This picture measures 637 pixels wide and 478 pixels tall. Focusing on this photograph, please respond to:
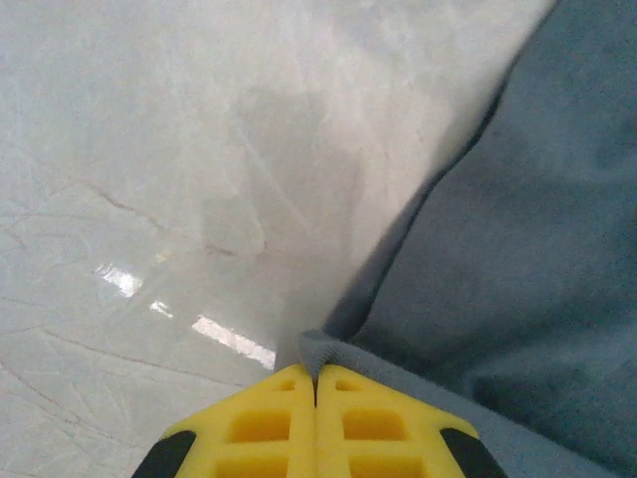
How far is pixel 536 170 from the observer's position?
127 millimetres

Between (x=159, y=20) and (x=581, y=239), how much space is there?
156 mm

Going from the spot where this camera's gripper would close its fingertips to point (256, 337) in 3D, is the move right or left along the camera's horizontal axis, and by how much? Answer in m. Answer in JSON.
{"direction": "left", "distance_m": 0.021}

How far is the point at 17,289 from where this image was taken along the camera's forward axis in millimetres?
126

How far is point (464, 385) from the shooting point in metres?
0.147

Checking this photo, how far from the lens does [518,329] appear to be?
0.145 meters

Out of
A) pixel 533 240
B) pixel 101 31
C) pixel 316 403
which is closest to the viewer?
pixel 316 403

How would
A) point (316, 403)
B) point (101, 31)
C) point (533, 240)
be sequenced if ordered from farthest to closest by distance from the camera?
point (533, 240) → point (101, 31) → point (316, 403)

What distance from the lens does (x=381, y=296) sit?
5.43 inches

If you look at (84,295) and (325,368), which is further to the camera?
(84,295)

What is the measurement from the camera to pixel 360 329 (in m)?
0.140

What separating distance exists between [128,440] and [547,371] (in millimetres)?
159

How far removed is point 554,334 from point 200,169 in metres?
0.140

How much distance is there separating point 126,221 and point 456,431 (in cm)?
10.9

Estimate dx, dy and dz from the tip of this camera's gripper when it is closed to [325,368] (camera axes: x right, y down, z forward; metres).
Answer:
(0.002, -0.007, -0.006)

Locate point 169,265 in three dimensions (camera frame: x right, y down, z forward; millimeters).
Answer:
(-47, 8, 129)

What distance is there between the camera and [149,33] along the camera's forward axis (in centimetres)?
11.1

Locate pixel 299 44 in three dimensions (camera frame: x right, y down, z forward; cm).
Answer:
(-0.4, -5.8, 11.6)

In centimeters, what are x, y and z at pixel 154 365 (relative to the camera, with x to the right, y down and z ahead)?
(-5.6, 4.4, 13.7)

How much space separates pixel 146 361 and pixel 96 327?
0.82 inches

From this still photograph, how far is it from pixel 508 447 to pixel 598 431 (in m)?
0.061

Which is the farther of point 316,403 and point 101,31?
point 101,31

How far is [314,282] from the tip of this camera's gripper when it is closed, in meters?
0.047

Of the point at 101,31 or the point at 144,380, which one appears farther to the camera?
the point at 144,380

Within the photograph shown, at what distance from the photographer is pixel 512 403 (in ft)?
0.493

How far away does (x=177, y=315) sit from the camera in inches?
5.26

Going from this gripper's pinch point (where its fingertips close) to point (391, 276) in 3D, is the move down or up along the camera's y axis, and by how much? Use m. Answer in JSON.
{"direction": "up", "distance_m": 0.023}
